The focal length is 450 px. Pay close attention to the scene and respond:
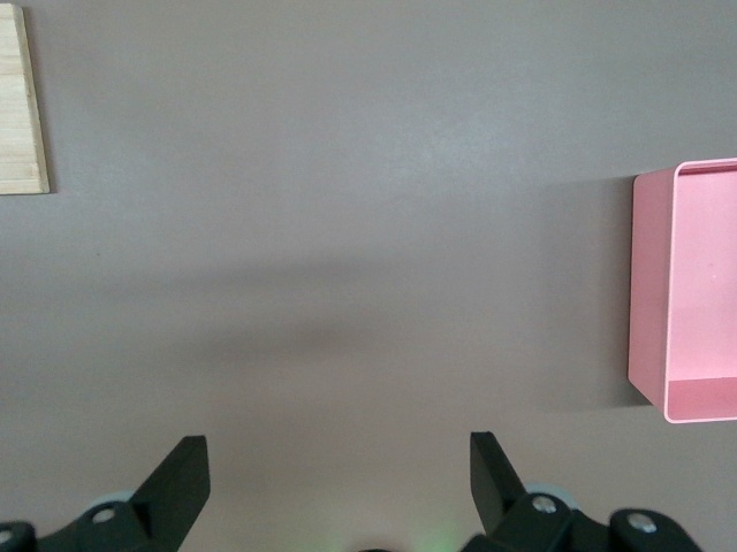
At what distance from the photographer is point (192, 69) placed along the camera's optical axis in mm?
589

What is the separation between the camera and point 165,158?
0.610 meters

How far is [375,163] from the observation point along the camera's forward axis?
23.80 inches

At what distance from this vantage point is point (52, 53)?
58.9cm

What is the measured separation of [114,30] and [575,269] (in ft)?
2.300

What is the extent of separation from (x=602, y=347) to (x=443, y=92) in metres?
0.425

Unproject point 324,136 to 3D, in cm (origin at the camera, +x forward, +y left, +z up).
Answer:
(60.0, 6.3, 19.1)

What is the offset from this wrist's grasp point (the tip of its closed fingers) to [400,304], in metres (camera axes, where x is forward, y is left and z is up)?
(0.475, -0.052, 0.022)

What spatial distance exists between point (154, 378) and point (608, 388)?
0.677 meters

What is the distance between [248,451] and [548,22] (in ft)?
2.425

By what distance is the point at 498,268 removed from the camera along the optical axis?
24.64 inches

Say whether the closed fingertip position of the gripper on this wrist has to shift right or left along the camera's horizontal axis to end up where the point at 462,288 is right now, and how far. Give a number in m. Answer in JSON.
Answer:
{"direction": "right", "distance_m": 0.140}

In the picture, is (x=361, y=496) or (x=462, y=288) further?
(x=361, y=496)

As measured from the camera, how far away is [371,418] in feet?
2.203

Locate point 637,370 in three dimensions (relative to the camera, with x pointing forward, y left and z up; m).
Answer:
(0.619, -0.372, -0.130)

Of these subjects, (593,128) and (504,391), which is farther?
(504,391)

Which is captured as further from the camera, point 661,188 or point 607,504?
point 607,504

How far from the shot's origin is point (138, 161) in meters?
0.612

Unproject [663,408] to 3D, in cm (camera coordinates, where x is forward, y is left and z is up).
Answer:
(55.6, -36.8, -16.5)

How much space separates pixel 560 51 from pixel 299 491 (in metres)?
0.735

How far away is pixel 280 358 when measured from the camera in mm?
658

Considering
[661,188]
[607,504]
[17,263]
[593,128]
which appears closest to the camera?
[661,188]

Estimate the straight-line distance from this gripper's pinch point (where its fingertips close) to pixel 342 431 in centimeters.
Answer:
54.3

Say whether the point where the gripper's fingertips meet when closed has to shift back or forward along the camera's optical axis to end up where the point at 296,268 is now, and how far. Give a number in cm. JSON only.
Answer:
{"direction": "forward", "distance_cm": 46.9}

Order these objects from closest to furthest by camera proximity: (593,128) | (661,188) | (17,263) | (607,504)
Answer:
(661,188)
(593,128)
(17,263)
(607,504)

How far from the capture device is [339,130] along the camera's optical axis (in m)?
0.598

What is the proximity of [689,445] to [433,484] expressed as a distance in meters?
0.389
